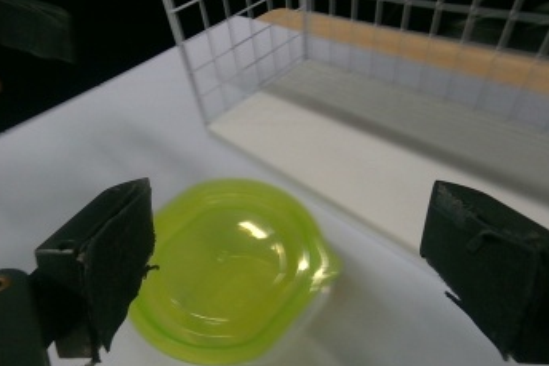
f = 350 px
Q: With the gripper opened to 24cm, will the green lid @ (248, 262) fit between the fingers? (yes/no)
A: yes
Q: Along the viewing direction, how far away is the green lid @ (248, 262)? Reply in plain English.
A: Roughly 18.3cm.
